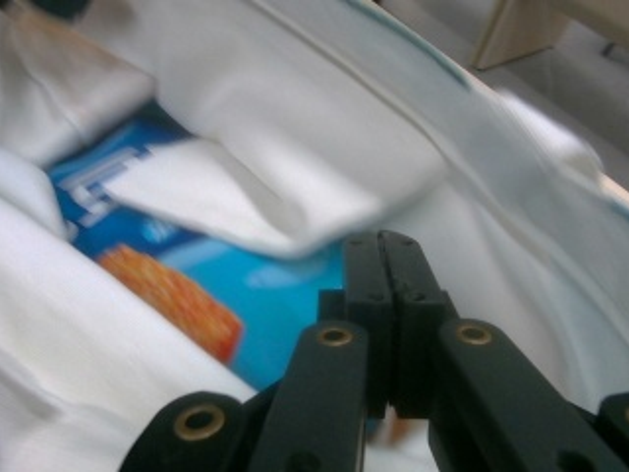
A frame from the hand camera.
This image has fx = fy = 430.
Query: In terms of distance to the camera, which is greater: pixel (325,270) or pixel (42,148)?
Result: Pixel (42,148) sits farther back.
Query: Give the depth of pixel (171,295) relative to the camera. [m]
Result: 0.148 m, roughly.
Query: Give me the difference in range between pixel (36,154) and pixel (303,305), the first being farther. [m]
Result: 0.055 m farther.
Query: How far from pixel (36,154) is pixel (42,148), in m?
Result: Around 0.004 m, point to point.
